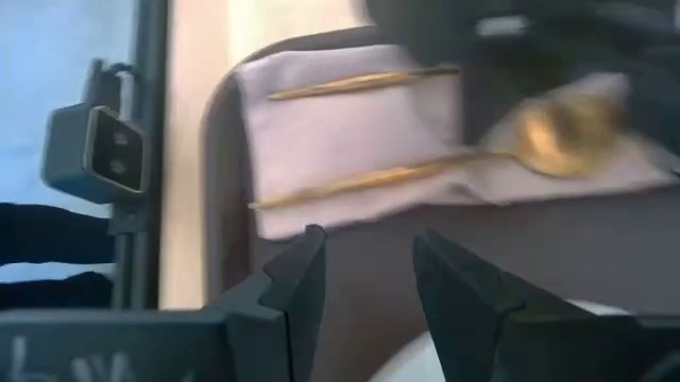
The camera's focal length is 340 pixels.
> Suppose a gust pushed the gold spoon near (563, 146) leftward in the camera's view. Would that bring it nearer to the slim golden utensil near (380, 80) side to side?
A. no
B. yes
B.
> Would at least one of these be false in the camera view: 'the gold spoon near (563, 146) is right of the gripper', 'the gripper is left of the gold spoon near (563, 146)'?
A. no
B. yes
A.
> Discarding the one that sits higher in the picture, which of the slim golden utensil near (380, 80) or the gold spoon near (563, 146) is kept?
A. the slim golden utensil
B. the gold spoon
B.
